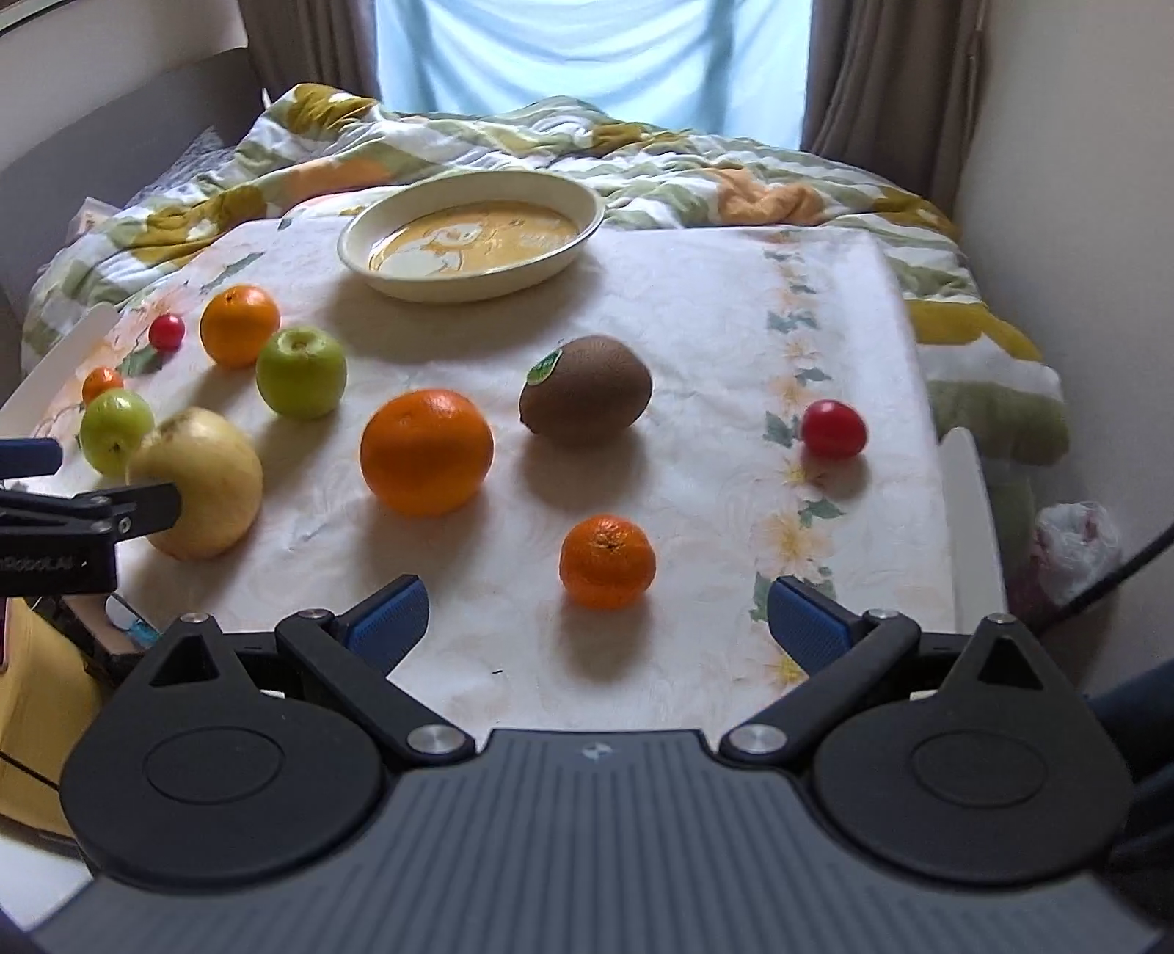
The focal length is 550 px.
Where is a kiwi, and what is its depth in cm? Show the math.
Location: (588, 389)
Edge pixels: (534, 433), (634, 353)
Span in the image = sqrt((634 - 534)**2 + (433 - 353)**2) = 128 px
True span ~ 5.6 cm
Depth = focal length * true span / span in the image = 550 * 5.6 / 128 = 24.1 cm
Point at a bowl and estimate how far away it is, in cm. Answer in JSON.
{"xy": [548, 190], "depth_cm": 40.5}
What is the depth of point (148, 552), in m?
0.203
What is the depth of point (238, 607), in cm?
18.9
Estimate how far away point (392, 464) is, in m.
0.202
